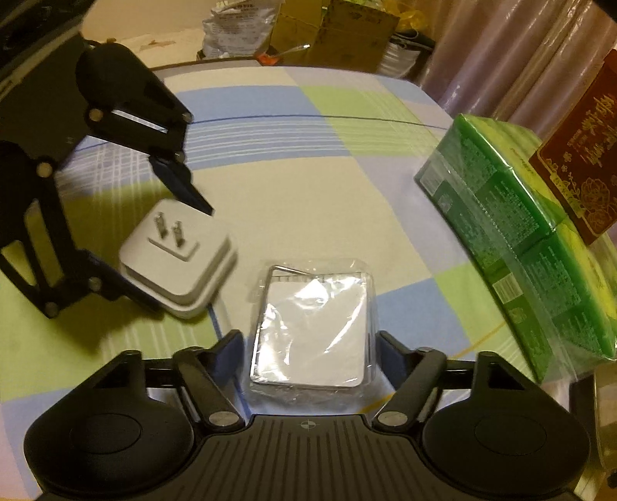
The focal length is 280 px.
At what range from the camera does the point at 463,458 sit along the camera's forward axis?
4.0cm

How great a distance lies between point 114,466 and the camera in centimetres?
3.4

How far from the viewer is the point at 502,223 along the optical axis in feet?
0.67

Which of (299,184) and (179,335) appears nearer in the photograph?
(179,335)

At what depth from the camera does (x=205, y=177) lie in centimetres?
21.2

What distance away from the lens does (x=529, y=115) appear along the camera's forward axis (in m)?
0.77

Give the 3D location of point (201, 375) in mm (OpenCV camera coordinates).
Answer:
(-32, 32, 78)

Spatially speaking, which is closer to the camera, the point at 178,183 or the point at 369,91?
the point at 178,183

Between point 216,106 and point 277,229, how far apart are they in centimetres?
17.3

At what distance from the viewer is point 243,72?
31.2 centimetres

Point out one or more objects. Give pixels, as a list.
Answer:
- clear plastic case (312, 332)

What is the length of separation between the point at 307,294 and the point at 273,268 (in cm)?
2.8

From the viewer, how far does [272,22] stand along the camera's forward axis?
718mm

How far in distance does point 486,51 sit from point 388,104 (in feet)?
3.32

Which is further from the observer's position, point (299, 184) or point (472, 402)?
point (299, 184)

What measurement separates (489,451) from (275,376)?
0.320 ft

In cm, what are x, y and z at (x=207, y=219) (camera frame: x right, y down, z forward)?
(-5.9, -2.9, 16.2)

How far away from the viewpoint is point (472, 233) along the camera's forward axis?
236mm
